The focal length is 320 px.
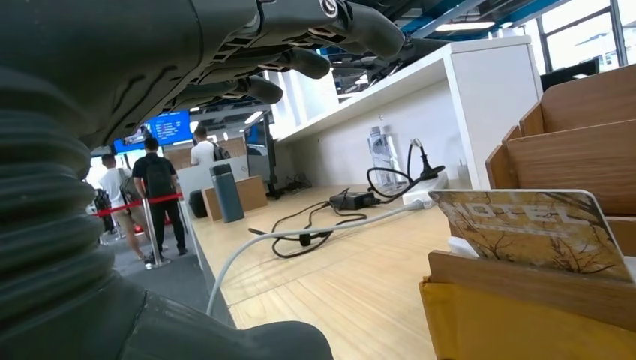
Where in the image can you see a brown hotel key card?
(536,232)

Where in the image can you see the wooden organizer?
(571,150)

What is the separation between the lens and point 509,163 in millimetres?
245

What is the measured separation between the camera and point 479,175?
49.8cm
